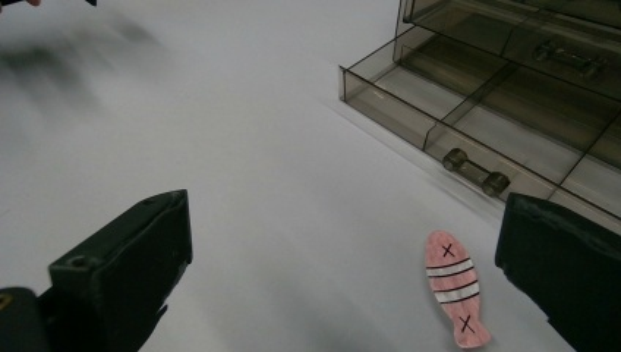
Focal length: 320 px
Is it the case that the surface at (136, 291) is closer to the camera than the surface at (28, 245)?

Yes.

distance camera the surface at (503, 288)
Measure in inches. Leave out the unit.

5.9

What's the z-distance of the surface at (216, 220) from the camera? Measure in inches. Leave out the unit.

7.4

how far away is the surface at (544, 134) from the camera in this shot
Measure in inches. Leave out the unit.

8.2

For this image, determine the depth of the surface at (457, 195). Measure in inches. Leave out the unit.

7.3

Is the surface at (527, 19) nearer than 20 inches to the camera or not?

Yes.

